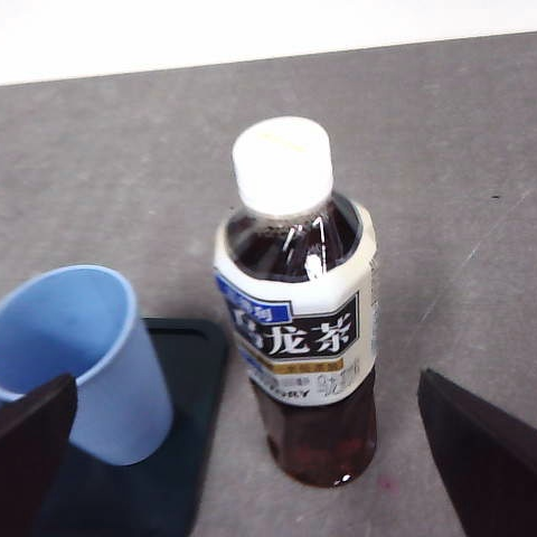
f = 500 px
How wide should I open the fingers to get around the oolong bottle?
Approximately 5.5 centimeters.
dist the tray seen at (180,449) to the oolong bottle seen at (304,305)?
Approximately 18.0 centimeters.
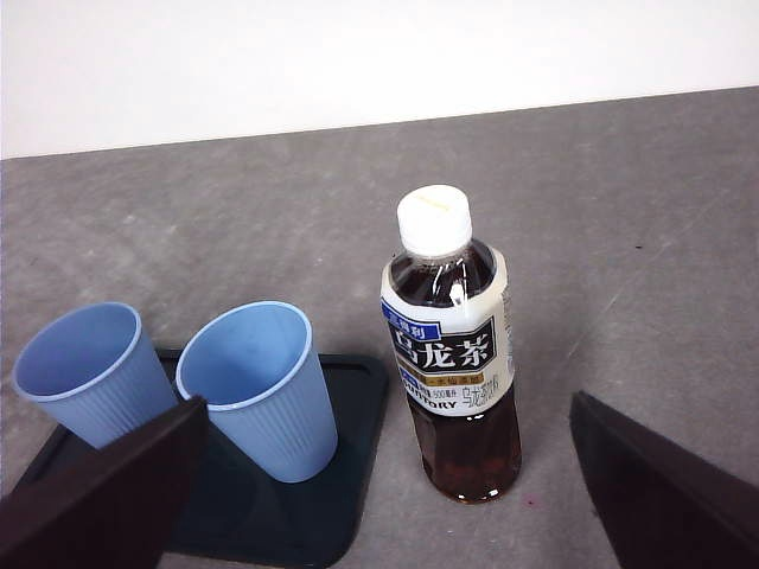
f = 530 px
How wide should I open the fingers to get around the dark tea bottle?
Approximately 5.5 centimeters.
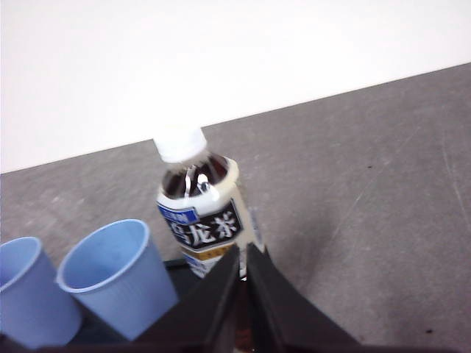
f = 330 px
How wide should I open the fingers to get around the white cap?
Approximately 3.1 centimeters.
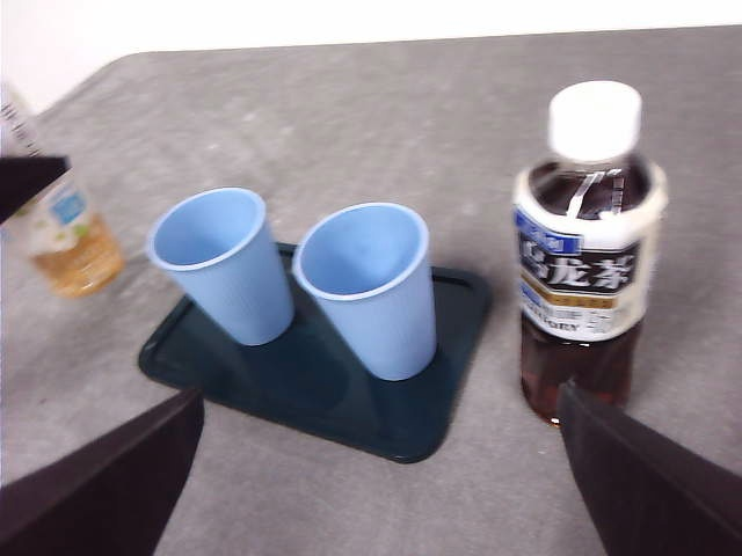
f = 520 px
How wide should I open the fingers to get around the cups?
Approximately 7.5 centimeters.
